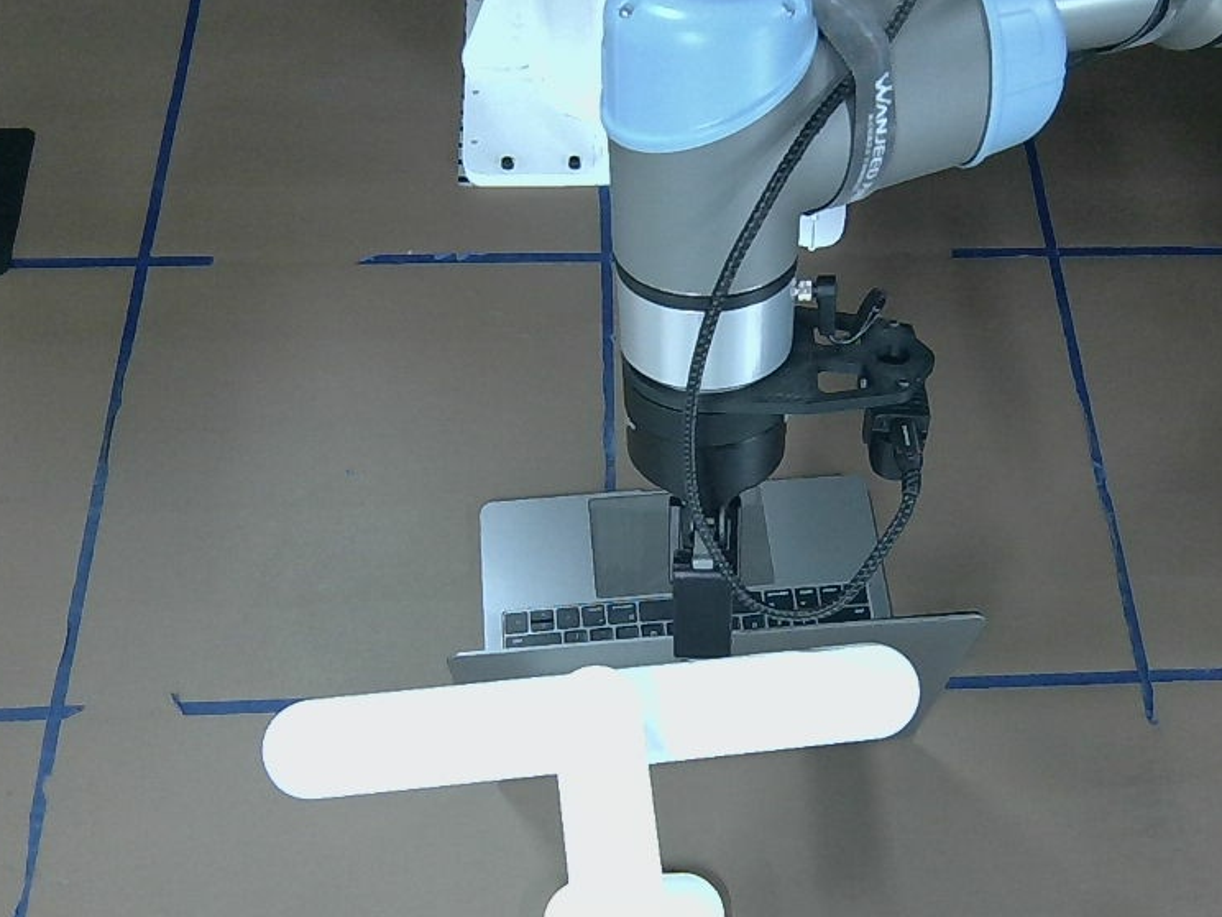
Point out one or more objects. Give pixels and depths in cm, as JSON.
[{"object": "grey laptop", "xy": [580, 582], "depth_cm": 86.1}, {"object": "black braided cable", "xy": [689, 413], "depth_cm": 48.3}]
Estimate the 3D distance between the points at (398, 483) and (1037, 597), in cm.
50.9
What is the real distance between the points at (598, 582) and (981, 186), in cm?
53.3
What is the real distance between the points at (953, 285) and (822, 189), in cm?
60.9
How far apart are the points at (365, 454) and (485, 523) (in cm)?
12.1
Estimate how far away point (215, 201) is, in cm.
100.5
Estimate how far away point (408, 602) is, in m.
0.853
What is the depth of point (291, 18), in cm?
109.6
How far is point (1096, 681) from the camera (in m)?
0.858
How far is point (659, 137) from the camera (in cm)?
39.5
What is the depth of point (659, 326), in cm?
45.3
